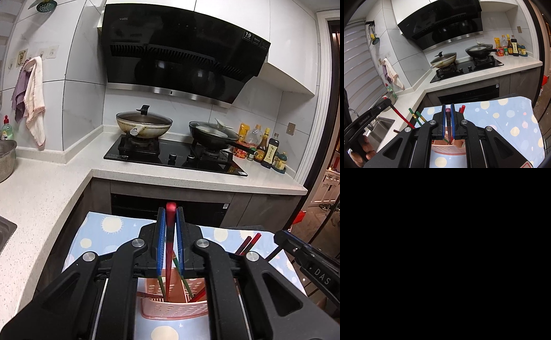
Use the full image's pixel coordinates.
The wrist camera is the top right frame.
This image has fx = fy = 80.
How much deeper does the spot at x=455, y=32 sit in the image than the dark purplish chopstick at x=448, y=123? In centimetres, please. Digits only. 71.5
The spot at x=459, y=90 vs the spot at x=428, y=132, which is nearer the lens? spot at x=428, y=132
Measure the straight-line distance from the spot at x=494, y=34 to the dark purplish chopstick at x=448, y=123. In centimetres, please. Digits only. 123.5
How far off is the spot at x=459, y=90 from the spot at x=460, y=75? In centimetres, please. Digits only. 12.8
How far is the spot at x=475, y=80 away from the spot at x=455, y=32? In centimetres, please. Digits only. 67.2
What's the camera depth reading for the spot at x=460, y=75? In centimetres, please. Digits only. 70.7
How far apart are the spot at x=428, y=132 and the spot at x=396, y=66 in real space, point to point? In centimetres, please. Digits only. 81.8
I want to know how far the spot at x=475, y=80 is from the camera. In centimetres, please. Digits only. 60.4
